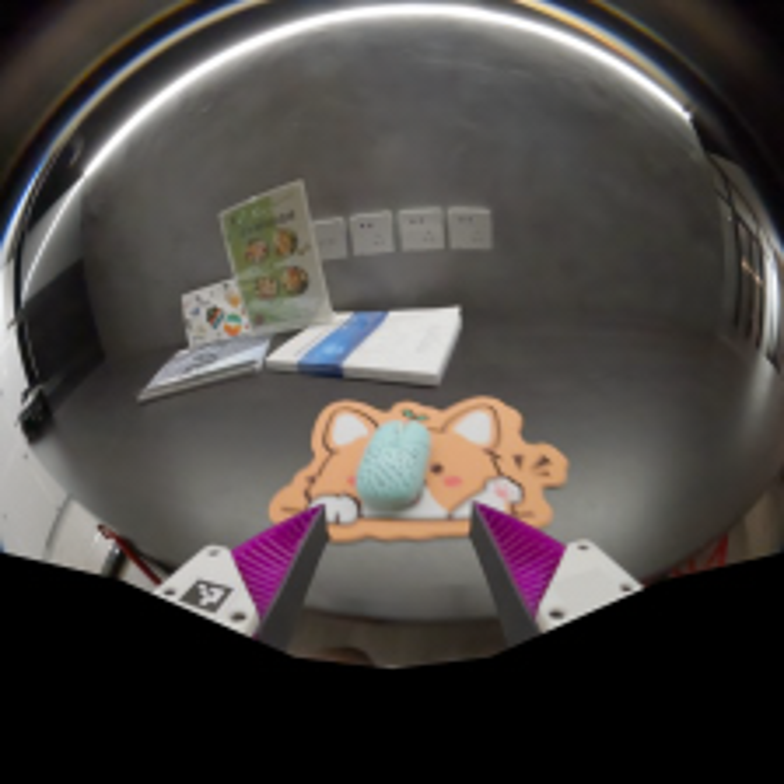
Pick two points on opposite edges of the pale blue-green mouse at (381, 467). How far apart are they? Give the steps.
Real span ≈ 5.7 cm
Edges: (358, 467), (425, 467)
Span in the image = 425 - 358 = 67 px
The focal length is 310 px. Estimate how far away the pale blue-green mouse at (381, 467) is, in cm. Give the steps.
Depth = focal length * real span / span in the image = 310 * 5.7 / 67 = 26.4 cm
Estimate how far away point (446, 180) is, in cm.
50.8
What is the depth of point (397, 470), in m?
0.246
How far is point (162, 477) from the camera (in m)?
0.294
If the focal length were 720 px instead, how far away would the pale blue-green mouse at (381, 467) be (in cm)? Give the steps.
Depth = focal length * real span / span in the image = 720 * 5.7 / 67 = 61.3 cm
